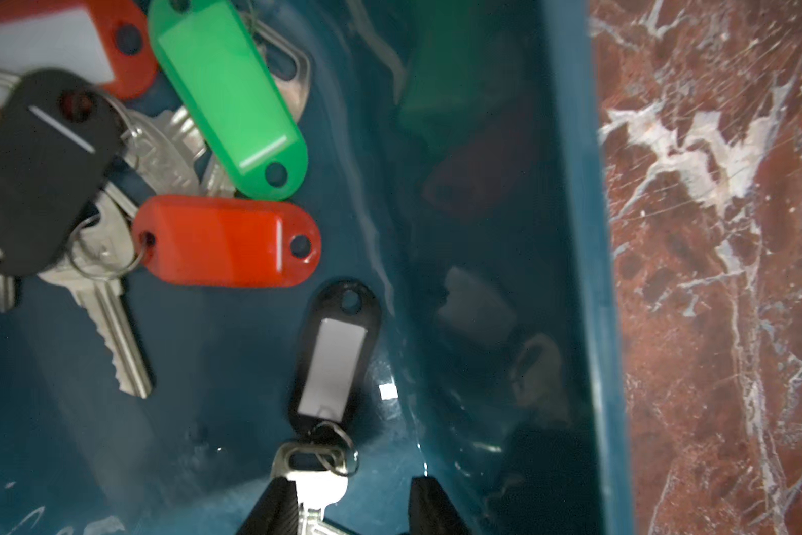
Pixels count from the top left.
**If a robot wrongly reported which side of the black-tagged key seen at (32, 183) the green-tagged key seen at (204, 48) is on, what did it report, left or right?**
left

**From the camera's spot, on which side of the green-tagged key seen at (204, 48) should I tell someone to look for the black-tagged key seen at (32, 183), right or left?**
left

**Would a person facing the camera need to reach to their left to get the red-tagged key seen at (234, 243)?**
no

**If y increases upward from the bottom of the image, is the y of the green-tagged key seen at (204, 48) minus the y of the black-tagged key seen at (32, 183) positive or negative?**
positive

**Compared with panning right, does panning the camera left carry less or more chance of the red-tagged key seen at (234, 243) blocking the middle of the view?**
more

